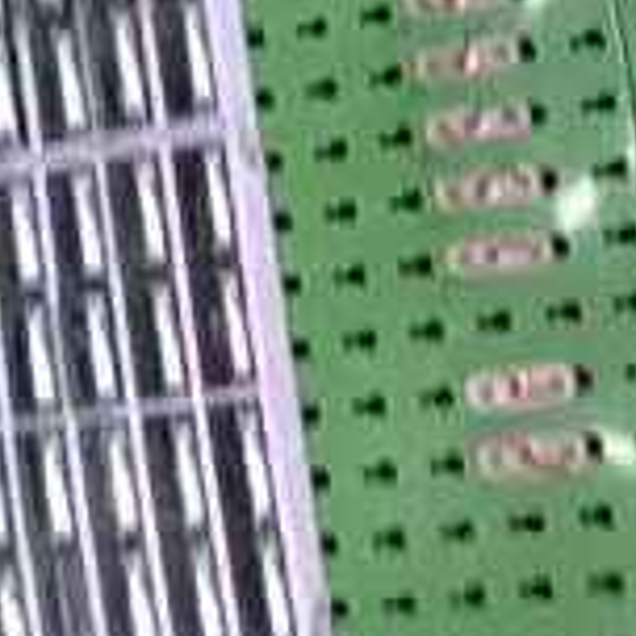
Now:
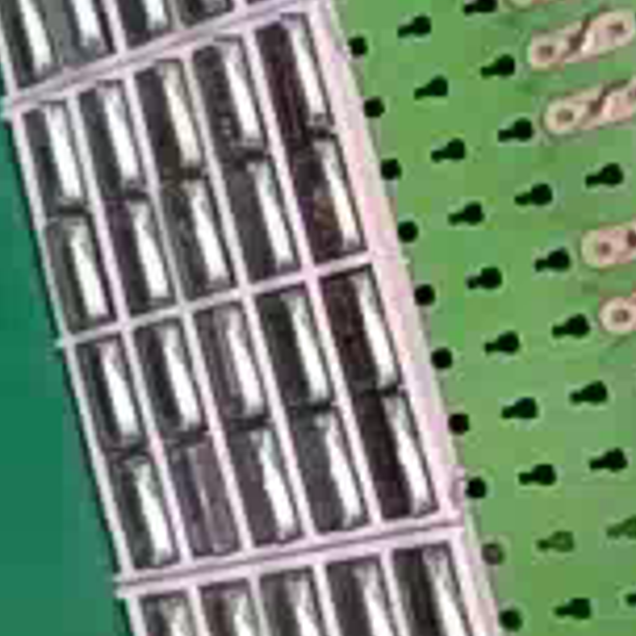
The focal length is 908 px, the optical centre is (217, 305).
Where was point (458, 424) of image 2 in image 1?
[328, 547]
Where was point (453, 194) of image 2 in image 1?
[351, 319]
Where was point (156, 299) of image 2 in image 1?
[42, 405]
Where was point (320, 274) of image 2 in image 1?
[208, 401]
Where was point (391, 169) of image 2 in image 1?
[292, 285]
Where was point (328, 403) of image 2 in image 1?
[202, 533]
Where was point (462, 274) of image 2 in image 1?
[349, 399]
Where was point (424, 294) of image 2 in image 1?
[311, 415]
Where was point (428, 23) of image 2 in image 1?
[345, 147]
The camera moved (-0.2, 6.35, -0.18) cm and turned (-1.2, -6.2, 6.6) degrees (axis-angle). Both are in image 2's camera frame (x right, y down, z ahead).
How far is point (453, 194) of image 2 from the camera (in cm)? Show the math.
Same point in image 1: (351, 319)
Lens distortion: small
Corrected for the turn = (351, 319) rotated by (1.2, 6.2, -6.6) degrees = (453, 279)
Shift in y = 279 − 194 = 85 px
Pixels from centre = 279 − 305 = -26 px
Depth = (focal length × move down − pixels from centre × move ahead) / shift = (908 × 6.35 − (-26) × (-0.18)) / 85 = (5765.8 − 4.68) / 85 = 5761.12 / 85 = 67.8 cm
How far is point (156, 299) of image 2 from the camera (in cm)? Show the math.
Same point in image 1: (42, 405)
Lens distortion: small
Corrected for the turn = (42, 405) rotated by (1.2, 6.2, -6.6) degrees = (154, 398)
Shift in y = 398 − 299 = 99 px
Pixels from centre = 398 − 305 = 93 px
Depth = (focal length × move down − pixels from centre × move ahead) / shift = (908 × 6.35 − 93 × (-0.18)) / 99 = (5765.8 − (-16.74)) / 99 = 5782.54 / 99 = 58.4 cm
